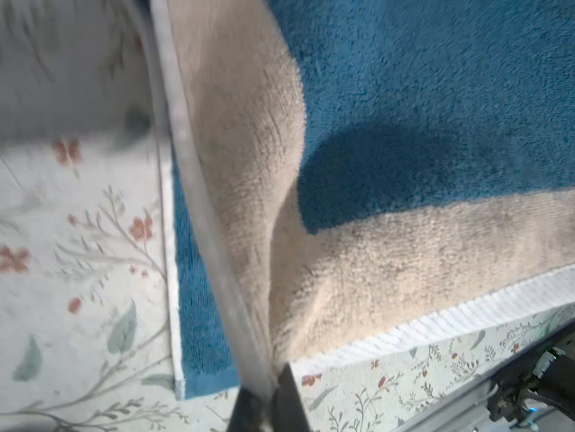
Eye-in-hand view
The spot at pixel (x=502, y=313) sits 5.7 inches from the camera.
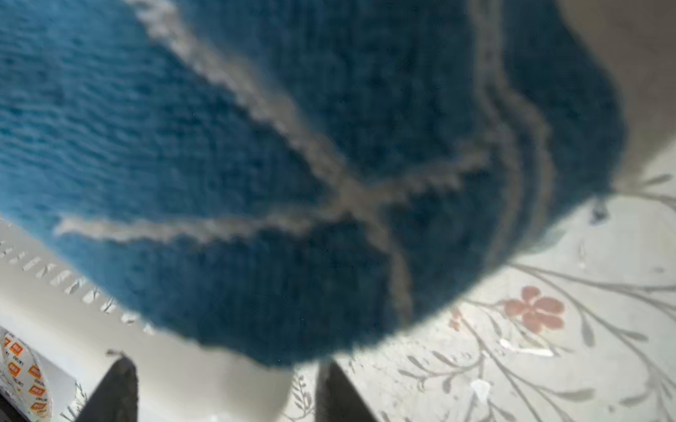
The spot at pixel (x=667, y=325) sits 6.2 inches from the camera.
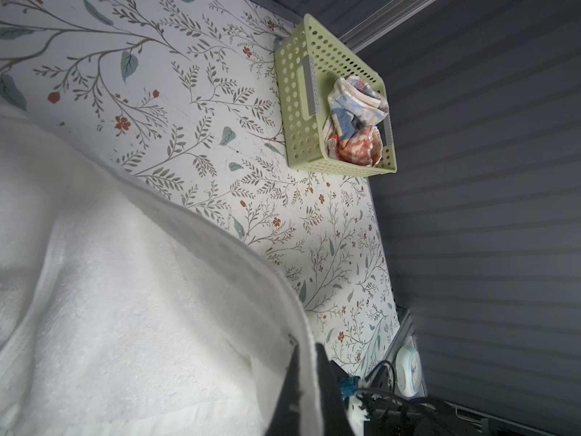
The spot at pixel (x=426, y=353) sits 27.8 inches from the camera.
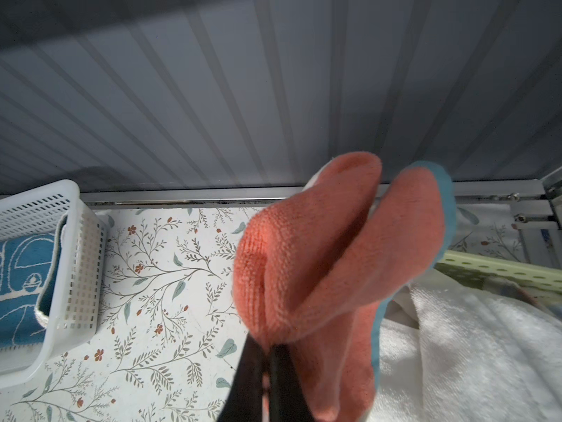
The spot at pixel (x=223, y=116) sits 11.0 inches from the camera.
